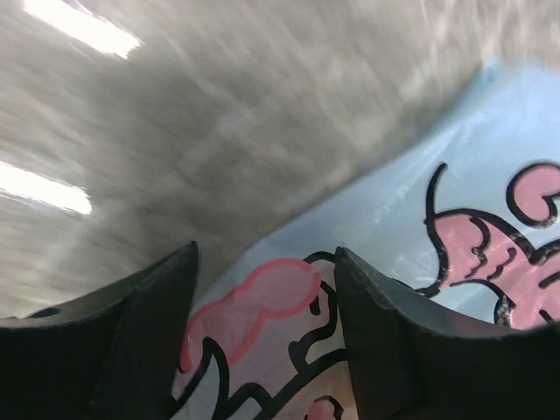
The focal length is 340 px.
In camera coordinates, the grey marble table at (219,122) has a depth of 13.8 centimetres.
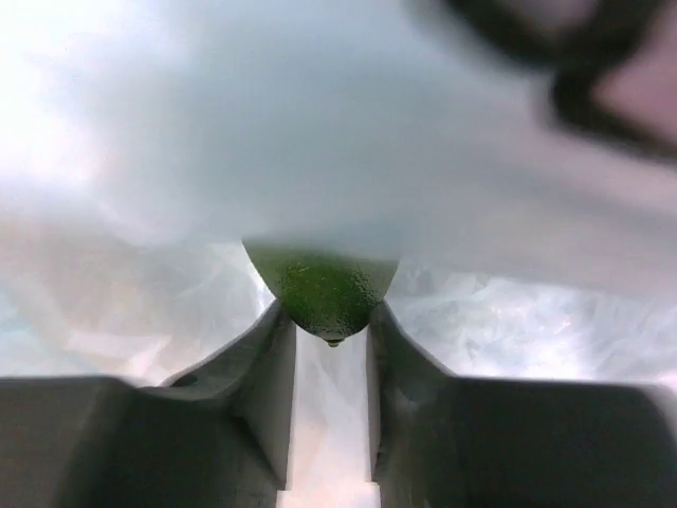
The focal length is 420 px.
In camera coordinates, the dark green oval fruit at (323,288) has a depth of 12.6 centimetres.
